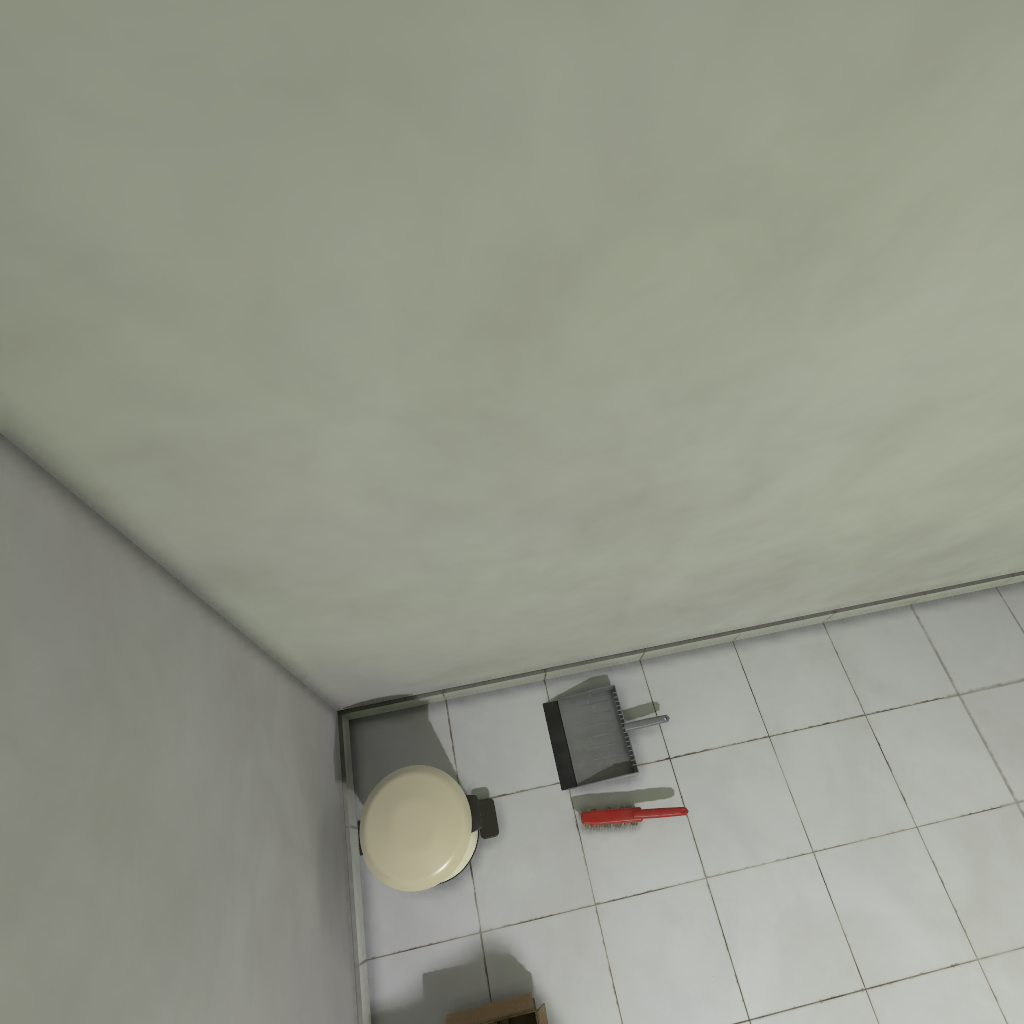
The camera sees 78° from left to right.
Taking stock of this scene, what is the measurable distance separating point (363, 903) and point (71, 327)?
159.8 centimetres

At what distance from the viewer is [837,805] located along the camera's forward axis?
1.726 m

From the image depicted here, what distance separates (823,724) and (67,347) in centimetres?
197.6

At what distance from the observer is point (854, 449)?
1.008 meters

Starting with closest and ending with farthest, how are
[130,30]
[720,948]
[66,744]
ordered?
[130,30] → [66,744] → [720,948]

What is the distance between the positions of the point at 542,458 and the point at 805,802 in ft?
4.791

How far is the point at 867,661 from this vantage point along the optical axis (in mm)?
1918

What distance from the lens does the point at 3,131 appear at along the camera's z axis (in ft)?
1.290

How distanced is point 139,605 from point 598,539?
0.706m

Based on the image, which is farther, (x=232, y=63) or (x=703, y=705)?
(x=703, y=705)

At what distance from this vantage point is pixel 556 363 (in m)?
0.686

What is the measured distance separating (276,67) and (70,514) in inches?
21.25

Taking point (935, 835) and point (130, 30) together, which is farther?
point (935, 835)

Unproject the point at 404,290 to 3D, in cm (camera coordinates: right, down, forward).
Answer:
(-9.6, -19.8, 56.0)

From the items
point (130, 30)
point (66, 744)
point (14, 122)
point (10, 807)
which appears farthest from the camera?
point (66, 744)

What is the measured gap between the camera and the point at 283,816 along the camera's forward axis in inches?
47.06

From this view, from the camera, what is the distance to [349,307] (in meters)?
0.564

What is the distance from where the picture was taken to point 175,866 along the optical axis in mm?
785

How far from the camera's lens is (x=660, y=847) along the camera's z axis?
5.506 ft

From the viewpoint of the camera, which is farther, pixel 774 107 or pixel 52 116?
pixel 774 107

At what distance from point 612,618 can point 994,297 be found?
1.000 m

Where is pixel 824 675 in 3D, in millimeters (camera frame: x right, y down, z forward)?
(945, 494, 1898)

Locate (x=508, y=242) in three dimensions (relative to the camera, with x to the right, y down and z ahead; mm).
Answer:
(-3, -231, 539)
